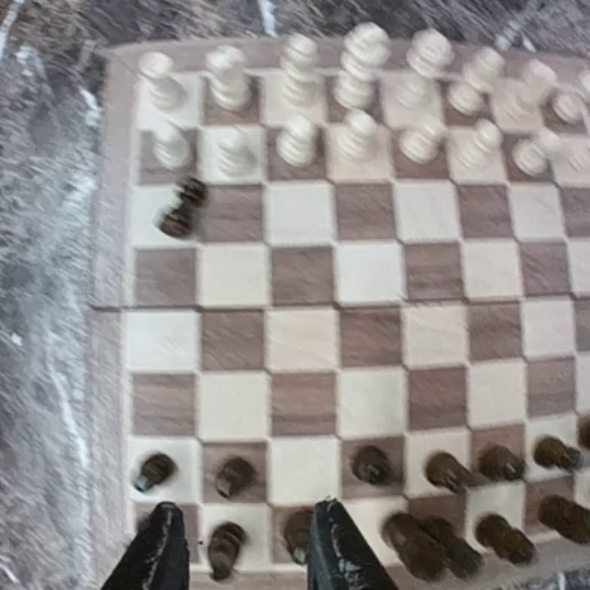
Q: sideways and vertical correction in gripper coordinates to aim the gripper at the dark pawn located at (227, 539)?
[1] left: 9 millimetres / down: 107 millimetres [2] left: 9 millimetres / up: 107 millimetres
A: 1
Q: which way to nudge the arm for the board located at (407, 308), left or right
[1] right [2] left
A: 1
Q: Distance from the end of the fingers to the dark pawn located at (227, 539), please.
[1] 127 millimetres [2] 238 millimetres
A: 1
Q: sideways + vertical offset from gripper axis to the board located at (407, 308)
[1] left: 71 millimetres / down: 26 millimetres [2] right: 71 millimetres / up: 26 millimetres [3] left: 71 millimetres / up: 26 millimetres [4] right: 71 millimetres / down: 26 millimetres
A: 4
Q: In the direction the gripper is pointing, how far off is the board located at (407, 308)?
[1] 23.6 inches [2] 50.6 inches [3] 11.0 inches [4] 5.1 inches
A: 4
